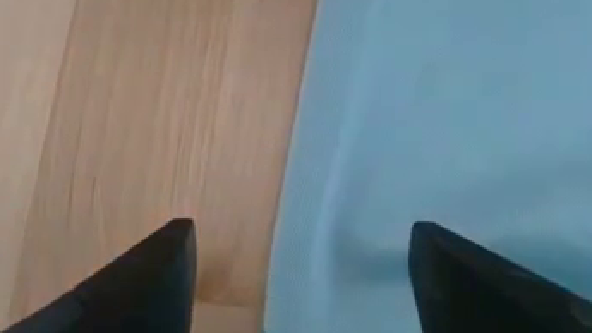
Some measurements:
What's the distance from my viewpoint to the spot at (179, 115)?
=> The camera is 15.8 centimetres from the spot at (179, 115).
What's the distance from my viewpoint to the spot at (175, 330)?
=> The camera is 8.8 centimetres from the spot at (175, 330).
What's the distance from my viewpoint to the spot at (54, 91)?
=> The camera is 15.6 centimetres from the spot at (54, 91).
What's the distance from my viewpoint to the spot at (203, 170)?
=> The camera is 15.5 centimetres from the spot at (203, 170).
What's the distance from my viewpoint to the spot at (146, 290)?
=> The camera is 7.3 centimetres from the spot at (146, 290).
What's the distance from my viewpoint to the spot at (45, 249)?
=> The camera is 14.8 centimetres from the spot at (45, 249).
